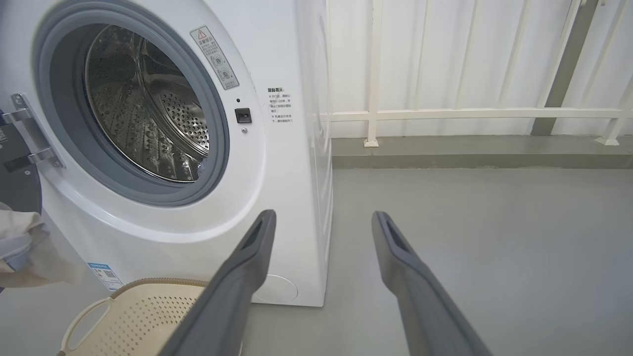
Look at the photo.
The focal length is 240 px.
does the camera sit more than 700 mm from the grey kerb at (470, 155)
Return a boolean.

True

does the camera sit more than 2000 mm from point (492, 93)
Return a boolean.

False

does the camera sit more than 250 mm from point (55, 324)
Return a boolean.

True

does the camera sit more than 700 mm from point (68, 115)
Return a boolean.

False

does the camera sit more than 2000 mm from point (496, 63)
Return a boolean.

False

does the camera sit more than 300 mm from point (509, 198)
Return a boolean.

True

